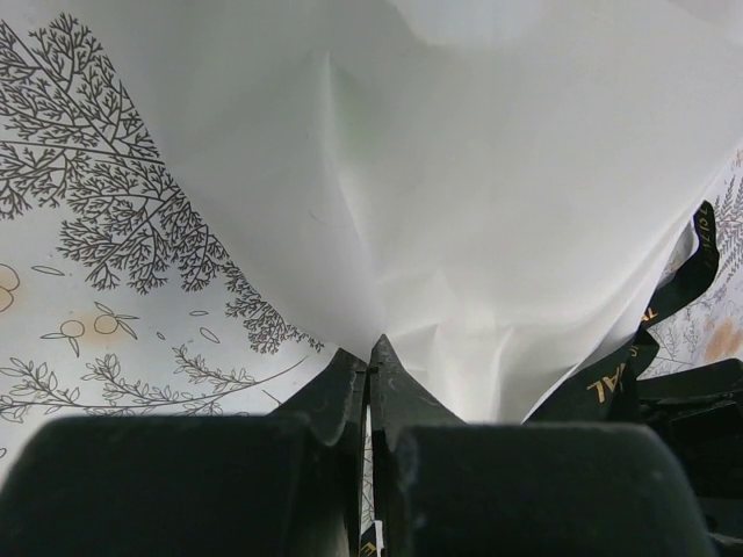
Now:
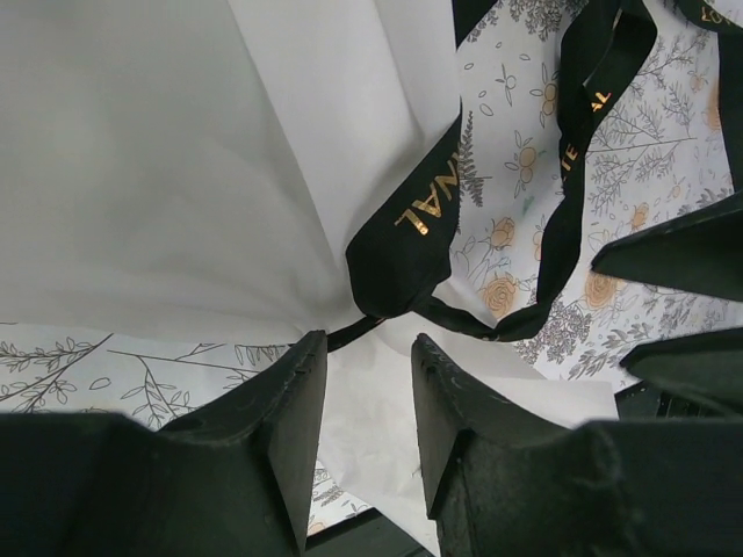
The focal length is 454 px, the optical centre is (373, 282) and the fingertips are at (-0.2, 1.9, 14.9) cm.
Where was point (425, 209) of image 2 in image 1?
[608, 384]
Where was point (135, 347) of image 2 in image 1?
[284, 394]
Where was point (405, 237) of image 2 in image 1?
[588, 399]
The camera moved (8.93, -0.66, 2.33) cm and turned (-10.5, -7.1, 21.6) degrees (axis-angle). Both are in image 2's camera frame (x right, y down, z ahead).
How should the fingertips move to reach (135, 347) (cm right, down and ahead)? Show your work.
Match in image 1: (284, 394)
Lens distortion: small
With the camera's turn undone = (284, 394) rotated by (10.5, 7.1, -21.6) degrees = (372, 323)
Disparity in x = 372 - 135 = 237 px
Pixels from centre = 372 - 373 = -1 px
Depth = (focal length · move right - pixels from centre · move ahead) / disparity = (454 · 8.93 - (-1) · 2.33) / 237 = (4054.22 - (-2.33)) / 237 = 4056.55 / 237 = 17.1 cm
Right of the camera = (x - centre x) · depth / focal length = (135 - 373) · 17.1 / 454 = -9.0 cm
Down from the camera = (y - centre y) · depth / focal length = (347 - 282) · 17.1 / 454 = 2.4 cm
From the fingertips = (right, down, depth) - fingertips = (-9.0, 2.4, 17.1) - (-0.2, 1.9, 14.9) = (-8.8, 0.5, 2.2) cm
Would the fingertips close on that exact spot? no
